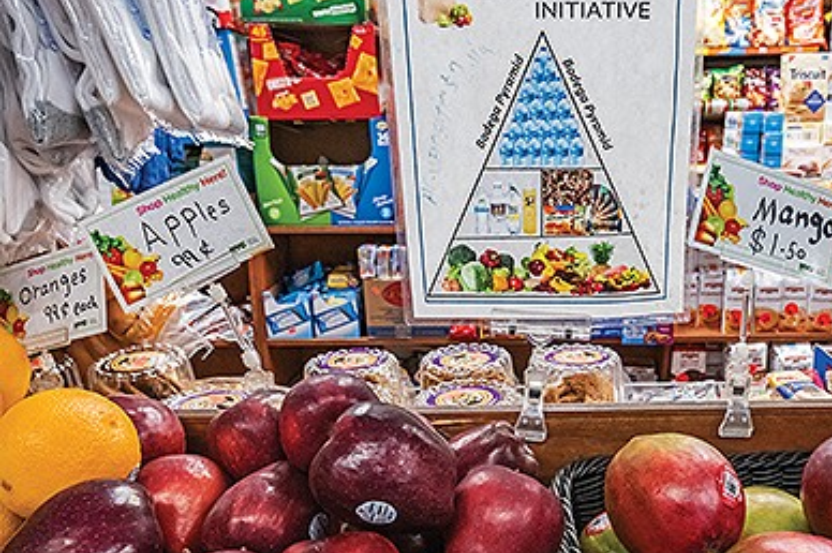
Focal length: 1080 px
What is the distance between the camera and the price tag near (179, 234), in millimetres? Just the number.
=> 765
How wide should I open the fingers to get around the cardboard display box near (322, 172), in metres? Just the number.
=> 0.210
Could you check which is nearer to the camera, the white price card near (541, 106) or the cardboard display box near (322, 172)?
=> white price card
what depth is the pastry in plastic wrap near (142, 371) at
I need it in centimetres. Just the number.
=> 96.2
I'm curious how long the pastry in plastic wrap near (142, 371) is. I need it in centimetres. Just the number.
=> 9.2
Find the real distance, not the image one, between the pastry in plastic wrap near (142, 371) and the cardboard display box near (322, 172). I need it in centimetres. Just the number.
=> 71.1
